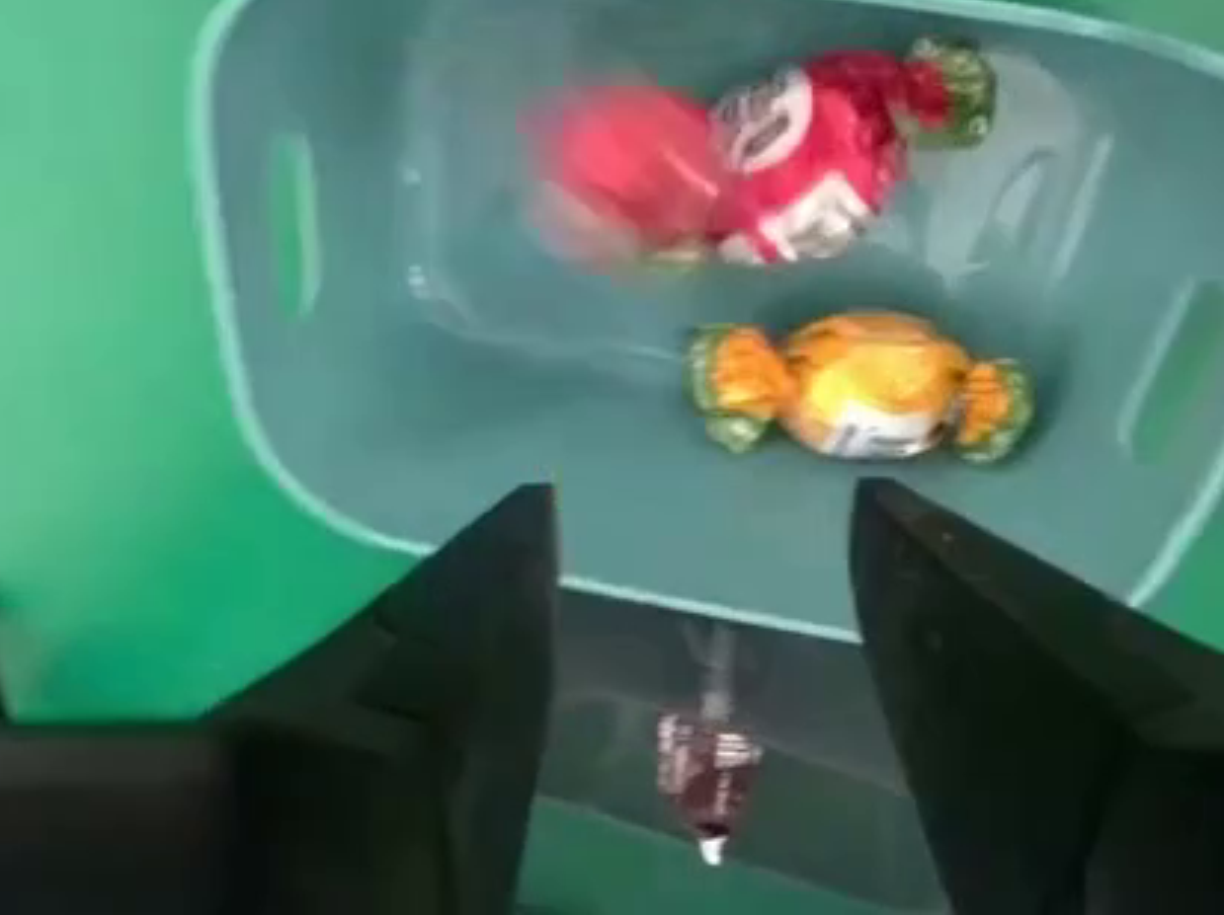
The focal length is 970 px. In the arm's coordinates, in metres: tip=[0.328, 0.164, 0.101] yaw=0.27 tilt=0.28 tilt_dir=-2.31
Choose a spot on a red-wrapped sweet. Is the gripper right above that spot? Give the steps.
Red-wrapped sweet: pixel (766, 140)
Going straight down, the gripper lands at: (769, 276)
Offset right in the image ≈ -0.003 m
Offset up in the image ≈ 0.024 m
Image right, in the arm's axes = (cos(yaw), sin(yaw)) = (cos(0.27), sin(0.27)) = (0.964, 0.267)
Image up, in the arm's axes = (-sin(yaw), cos(yaw)) = (-0.267, 0.964)
Move = offset right * image right + offset up * image up = -0.003 * (0.964, 0.267) + 0.024 * (-0.267, 0.964) = (-0.009, 0.022) m
Target = tip + move = (0.328, 0.164) + (-0.009, 0.022) = (0.319, 0.186) m
Length of the move = sqrt((-0.009)^2 + 0.022^2) = 0.024 m
Lined up (within 0.02 m)? 0.024 >= 0.02, so no
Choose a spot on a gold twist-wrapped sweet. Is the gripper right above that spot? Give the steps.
Gold twist-wrapped sweet: pixel (860, 383)
Going straight down, the gripper lands at: (769, 276)
Offset right in the image ≈ 0.018 m
Offset up in the image ≈ -0.020 m
Image right, in the arm's axes = (cos(yaw), sin(yaw)) = (cos(0.27), sin(0.27)) = (0.964, 0.267)
Image up, in the arm's axes = (-sin(yaw), cos(yaw)) = (-0.267, 0.964)
Move = offset right * image right + offset up * image up = 0.018 * (0.964, 0.267) + (-0.020) * (-0.267, 0.964) = (0.023, -0.014) m
Target = tip + move = (0.328, 0.164) + (0.023, -0.014) = (0.351, 0.150) m
Length of the move = sqrt(0.023^2 + (-0.014)^2) = 0.027 m
Lined up (within 0.02 m)? 0.027 >= 0.02, so no
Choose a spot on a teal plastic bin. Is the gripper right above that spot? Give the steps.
Teal plastic bin: pixel (374, 57)
Going straight down, the gripper lands at: (769, 276)
Offset right in the image ≈ -0.073 m
Offset up in the image ≈ 0.036 m
Image right, in the arm's axes = (cos(yaw), sin(yaw)) = (cos(0.27), sin(0.27)) = (0.964, 0.267)
Image up, in the arm's axes = (-sin(yaw), cos(yaw)) = (-0.267, 0.964)
Move = offset right * image right + offset up * image up = -0.073 * (0.964, 0.267) + 0.036 * (-0.267, 0.964) = (-0.080, 0.015) m
Target = tip + move = (0.328, 0.164) + (-0.080, 0.015) = (0.248, 0.179) m
Length of the move = sqrt((-0.080)^2 + 0.015^2) = 0.081 m
Lined up (within 0.02 m)? 0.081 >= 0.02, so no
